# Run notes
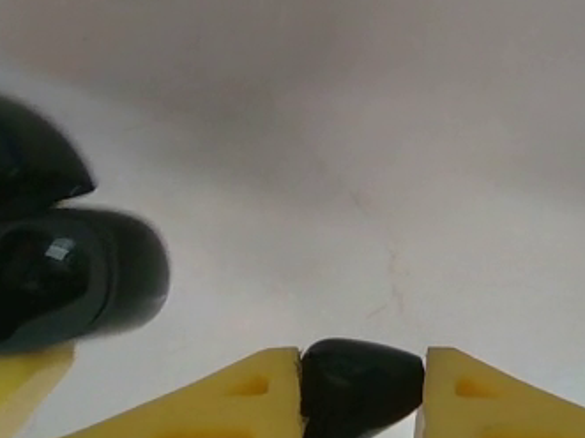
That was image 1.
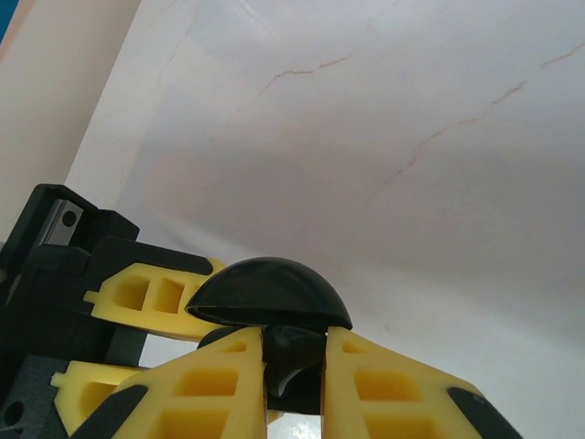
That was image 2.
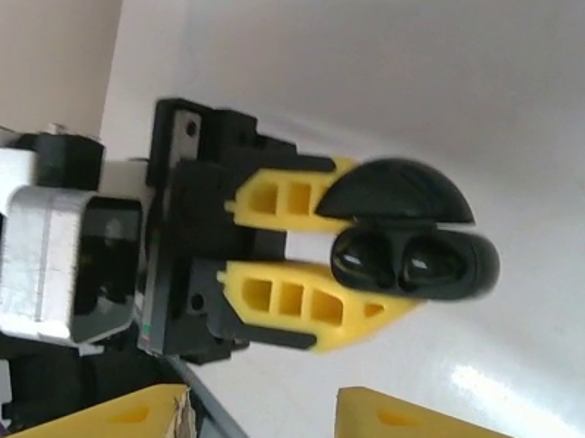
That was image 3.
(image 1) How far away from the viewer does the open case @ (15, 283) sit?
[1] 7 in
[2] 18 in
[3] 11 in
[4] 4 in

4

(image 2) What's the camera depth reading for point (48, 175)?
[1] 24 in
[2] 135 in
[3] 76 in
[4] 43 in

1

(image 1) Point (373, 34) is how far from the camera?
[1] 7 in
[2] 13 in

1

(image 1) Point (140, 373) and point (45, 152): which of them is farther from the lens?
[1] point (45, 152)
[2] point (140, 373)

2

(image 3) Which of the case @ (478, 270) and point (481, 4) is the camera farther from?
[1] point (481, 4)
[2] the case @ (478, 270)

1

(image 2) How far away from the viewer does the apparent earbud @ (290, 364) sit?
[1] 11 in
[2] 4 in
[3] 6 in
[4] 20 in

2

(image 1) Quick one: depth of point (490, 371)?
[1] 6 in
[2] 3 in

2

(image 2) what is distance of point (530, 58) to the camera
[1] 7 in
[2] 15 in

1

